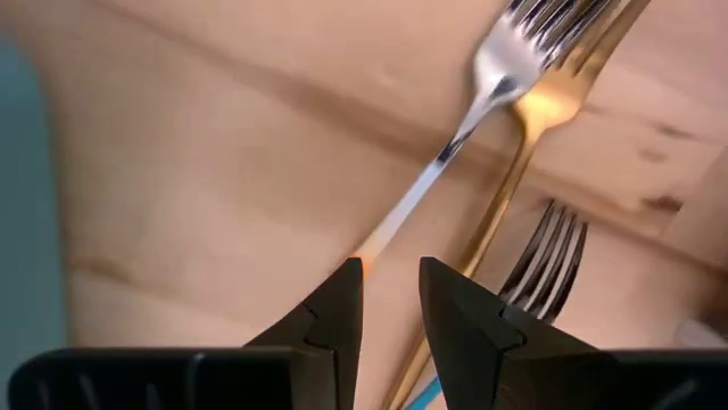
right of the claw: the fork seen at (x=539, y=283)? Yes
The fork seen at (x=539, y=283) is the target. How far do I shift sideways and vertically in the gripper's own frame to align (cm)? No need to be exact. right: 6, down: 2
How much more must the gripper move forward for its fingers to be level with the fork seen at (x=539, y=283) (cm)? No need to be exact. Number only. 3
